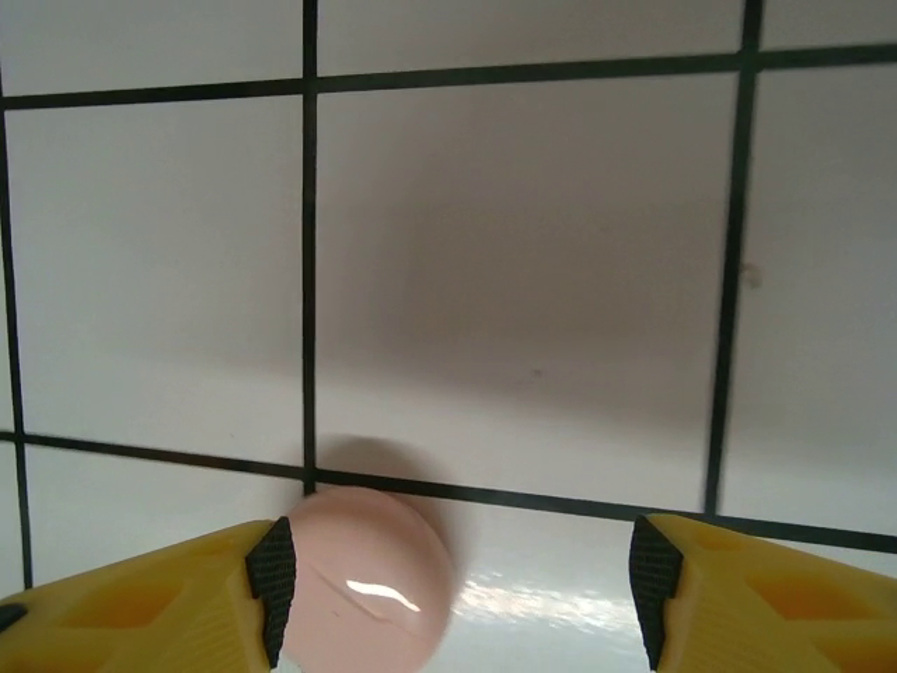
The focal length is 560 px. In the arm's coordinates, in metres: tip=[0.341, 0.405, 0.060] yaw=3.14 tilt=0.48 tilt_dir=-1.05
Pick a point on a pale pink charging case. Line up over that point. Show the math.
Pale pink charging case: pixel (374, 578)
Where the gripper would land: (504, 472)
Gap right in the picture: about -0.027 m
Gap up in the picture: about -0.021 m
Picture right, in the arm's axes = (cos(yaw), sin(yaw)) = (cos(3.14), sin(3.14)) = (-1.000, 0.002)
Picture up, in the arm's axes = (-sin(yaw), cos(yaw)) = (-0.002, -1.000)
Move = gap right * picture right + gap up * picture up = -0.027 * (-1.000, 0.002) + (-0.021) * (-0.002, -1.000) = (0.027, 0.021) m
Target = tip + move = (0.341, 0.405) + (0.027, 0.021) = (0.368, 0.426) m
Distance to move = sqrt(0.027^2 + 0.021^2) = 0.034 m
Already lined up (within 0.02 m)? 0.034 >= 0.02, so no
